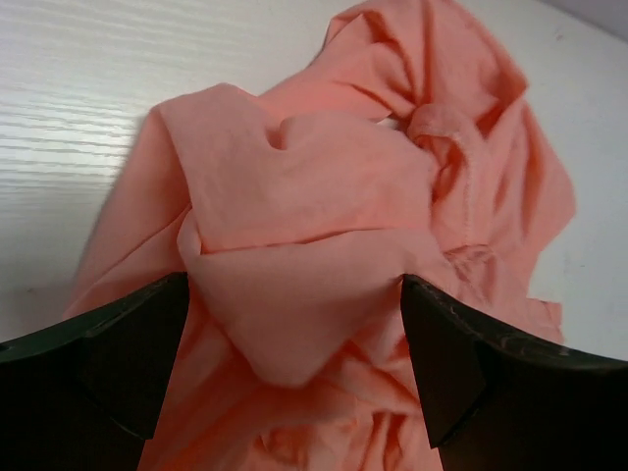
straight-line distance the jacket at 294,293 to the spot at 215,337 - 4.2 centimetres
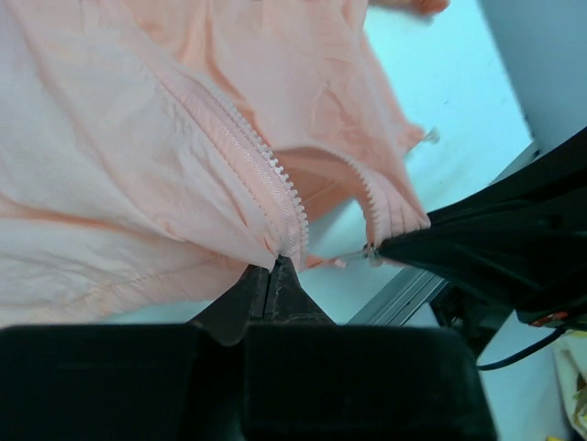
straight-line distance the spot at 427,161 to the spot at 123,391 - 45.7 centimetres
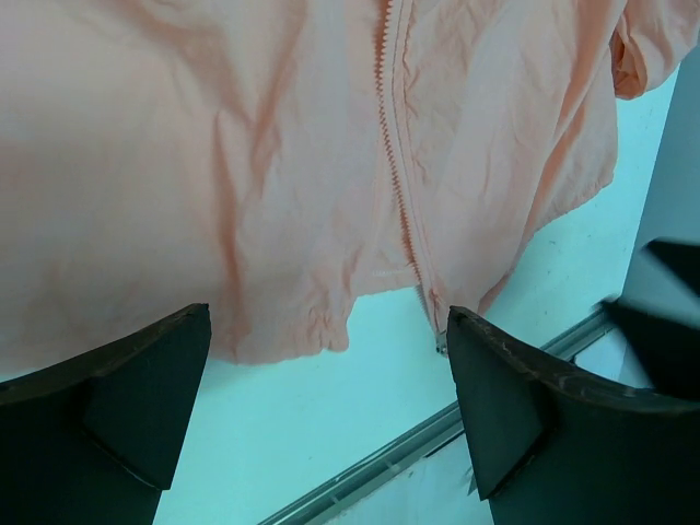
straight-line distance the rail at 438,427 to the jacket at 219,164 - 35.2 centimetres
